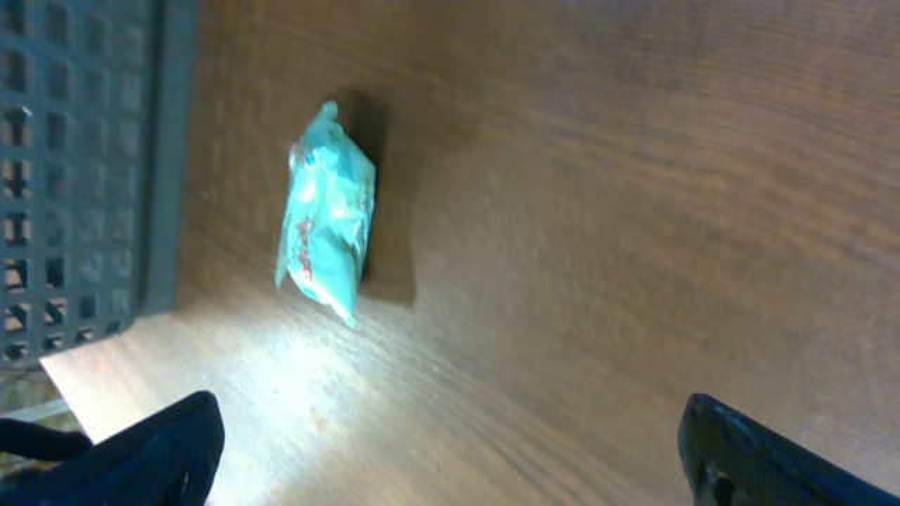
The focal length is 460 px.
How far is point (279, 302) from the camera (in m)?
0.356
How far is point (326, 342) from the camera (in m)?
0.327
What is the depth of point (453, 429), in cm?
27.1
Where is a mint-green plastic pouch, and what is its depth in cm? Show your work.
Location: (326, 225)
Edge pixels: (286, 207), (370, 217)
Size in pixels = √((370 − 286)² + (217 − 207)²) = 85 px
Real size ≈ 4.9 cm
Depth = focal length × real size / size in pixels = 460 × 4.9 / 85 = 26.5 cm
